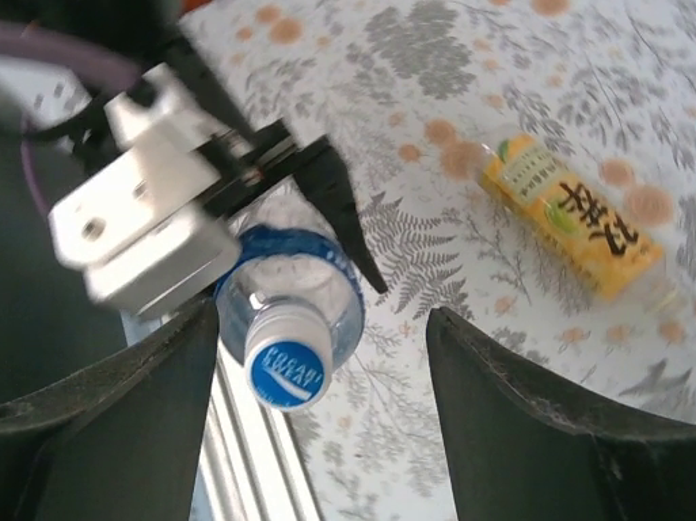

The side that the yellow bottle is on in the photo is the right.
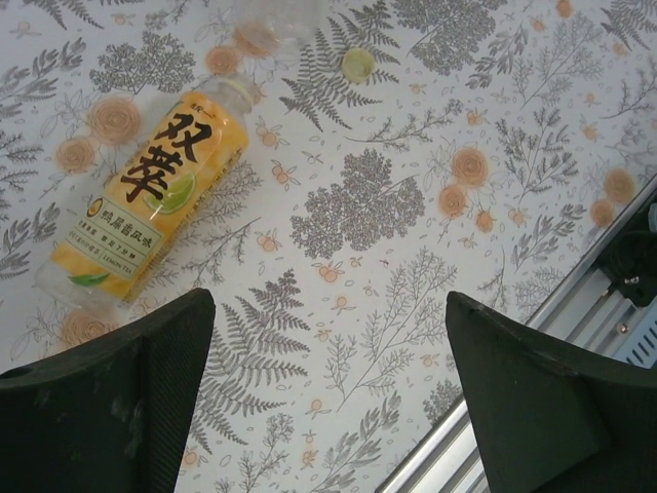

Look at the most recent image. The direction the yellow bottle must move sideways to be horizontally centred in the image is right.
